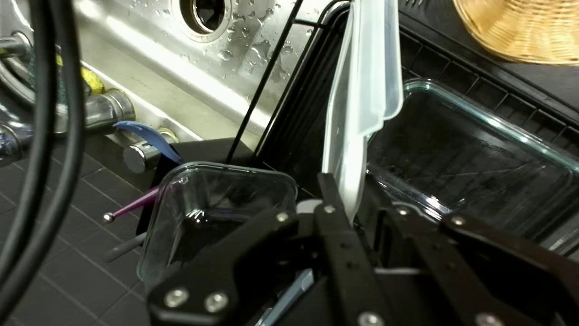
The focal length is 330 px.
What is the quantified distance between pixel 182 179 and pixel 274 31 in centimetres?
31.1

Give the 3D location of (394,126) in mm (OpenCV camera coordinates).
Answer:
(103, -37, 327)

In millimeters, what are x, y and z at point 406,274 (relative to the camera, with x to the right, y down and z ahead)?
(34, 32, 96)

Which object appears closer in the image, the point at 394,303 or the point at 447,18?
the point at 394,303

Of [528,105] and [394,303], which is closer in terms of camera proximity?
[394,303]

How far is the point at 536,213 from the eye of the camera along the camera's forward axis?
0.315m

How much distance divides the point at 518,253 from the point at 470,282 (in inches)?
1.30

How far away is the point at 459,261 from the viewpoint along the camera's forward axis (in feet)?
0.301

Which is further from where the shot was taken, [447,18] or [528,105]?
[447,18]

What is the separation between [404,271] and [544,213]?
29.7 centimetres

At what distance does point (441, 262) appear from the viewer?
0.300ft

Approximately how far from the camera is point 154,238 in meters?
0.335

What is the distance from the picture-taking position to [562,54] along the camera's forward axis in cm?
26.2

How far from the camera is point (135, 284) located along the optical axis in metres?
0.430

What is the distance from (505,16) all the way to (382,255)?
27.7 cm

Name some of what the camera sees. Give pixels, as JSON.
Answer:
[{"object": "small glass container", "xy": [235, 194]}, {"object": "larger glass dish", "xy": [466, 159]}, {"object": "translucent lid", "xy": [357, 91]}]

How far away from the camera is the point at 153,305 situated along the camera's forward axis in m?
0.077

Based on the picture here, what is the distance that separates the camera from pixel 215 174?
319 millimetres
